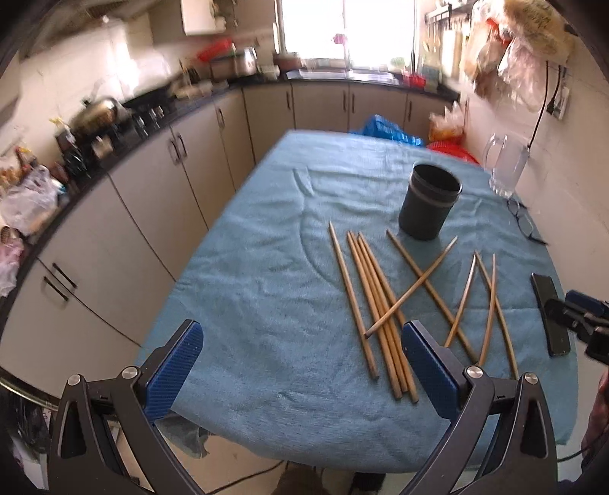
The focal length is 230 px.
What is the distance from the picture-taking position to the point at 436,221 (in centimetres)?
30.7

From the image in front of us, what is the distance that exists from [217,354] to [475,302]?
1.137ft

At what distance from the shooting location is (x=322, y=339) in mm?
249

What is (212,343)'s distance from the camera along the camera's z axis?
0.245 m

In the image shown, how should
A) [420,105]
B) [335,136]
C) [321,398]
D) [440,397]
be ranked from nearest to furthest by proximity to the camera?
[440,397] → [321,398] → [335,136] → [420,105]

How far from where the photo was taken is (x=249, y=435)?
17.7cm

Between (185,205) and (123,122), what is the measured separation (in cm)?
62.9

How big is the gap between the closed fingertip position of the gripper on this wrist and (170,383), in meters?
0.080

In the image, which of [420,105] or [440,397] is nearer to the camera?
[440,397]

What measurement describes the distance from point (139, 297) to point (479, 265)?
1147 millimetres

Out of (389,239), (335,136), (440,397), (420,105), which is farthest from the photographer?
(420,105)

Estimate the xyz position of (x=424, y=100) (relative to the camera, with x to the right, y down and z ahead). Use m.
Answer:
(0.754, -0.952, 1.082)

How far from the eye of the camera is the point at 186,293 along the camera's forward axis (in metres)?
0.290

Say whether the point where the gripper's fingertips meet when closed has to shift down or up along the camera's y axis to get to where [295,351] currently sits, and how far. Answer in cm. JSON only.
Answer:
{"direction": "down", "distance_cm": 7.1}

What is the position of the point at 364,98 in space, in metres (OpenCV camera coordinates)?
(0.387, -0.975, 1.195)

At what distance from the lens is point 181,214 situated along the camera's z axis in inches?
41.86

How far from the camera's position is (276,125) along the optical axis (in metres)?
1.487

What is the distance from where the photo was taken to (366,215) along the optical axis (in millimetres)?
381

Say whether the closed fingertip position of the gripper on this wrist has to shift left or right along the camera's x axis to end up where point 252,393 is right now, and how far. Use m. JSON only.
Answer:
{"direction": "left", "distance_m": 0.051}

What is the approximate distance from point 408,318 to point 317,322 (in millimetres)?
113

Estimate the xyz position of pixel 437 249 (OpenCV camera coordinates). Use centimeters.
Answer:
(21.4, -0.7, 32.9)

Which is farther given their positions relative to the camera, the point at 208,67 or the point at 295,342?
the point at 208,67

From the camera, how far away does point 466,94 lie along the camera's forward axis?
0.861 m

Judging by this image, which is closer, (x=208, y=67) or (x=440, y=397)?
(x=440, y=397)

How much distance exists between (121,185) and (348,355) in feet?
3.002

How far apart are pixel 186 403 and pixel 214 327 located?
10.1cm

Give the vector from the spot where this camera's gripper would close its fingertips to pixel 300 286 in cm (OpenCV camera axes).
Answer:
(-0.3, 0.7, 16.5)
